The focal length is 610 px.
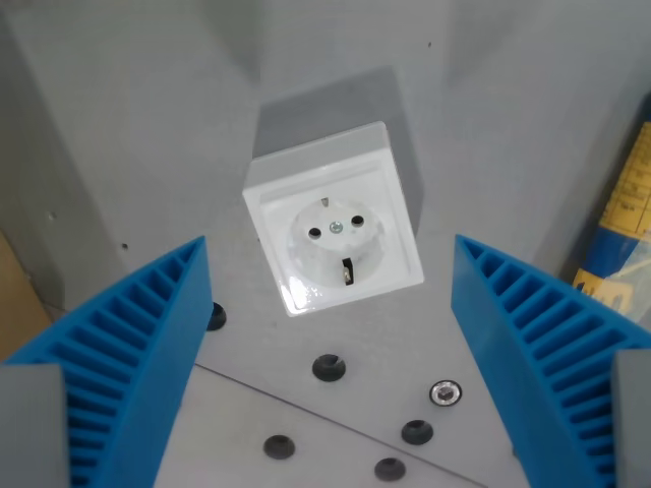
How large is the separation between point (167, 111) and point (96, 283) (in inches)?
3.86

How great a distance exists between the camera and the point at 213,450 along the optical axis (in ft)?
1.171

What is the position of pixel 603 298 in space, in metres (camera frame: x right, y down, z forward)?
(0.124, 0.022, 0.280)

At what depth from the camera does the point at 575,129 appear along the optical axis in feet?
0.911

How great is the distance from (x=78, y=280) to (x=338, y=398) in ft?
0.492

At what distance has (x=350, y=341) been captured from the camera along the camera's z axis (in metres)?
0.325

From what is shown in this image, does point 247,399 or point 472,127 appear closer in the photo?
point 472,127

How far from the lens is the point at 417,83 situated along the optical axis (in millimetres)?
270

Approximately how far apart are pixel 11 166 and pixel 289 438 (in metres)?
0.203

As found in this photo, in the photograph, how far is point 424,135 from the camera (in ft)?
0.917

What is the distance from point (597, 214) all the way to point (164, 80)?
0.209m

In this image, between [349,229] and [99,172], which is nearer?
[349,229]

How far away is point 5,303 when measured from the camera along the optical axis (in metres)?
0.286

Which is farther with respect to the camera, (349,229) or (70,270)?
(70,270)

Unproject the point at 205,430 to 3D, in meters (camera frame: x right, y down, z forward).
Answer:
(-0.070, 0.102, 0.351)

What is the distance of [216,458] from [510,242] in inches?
8.12

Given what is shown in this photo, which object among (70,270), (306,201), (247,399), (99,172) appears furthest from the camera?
(247,399)

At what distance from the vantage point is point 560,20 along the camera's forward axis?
0.850 feet

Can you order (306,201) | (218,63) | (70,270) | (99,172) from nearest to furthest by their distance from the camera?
(306,201) < (218,63) < (99,172) < (70,270)

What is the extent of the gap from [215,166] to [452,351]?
15.5cm

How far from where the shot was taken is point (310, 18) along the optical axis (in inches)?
10.22

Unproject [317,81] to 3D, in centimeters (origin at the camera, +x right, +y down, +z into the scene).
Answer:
(-0.5, -7.4, 27.0)

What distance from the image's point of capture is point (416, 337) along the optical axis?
323mm
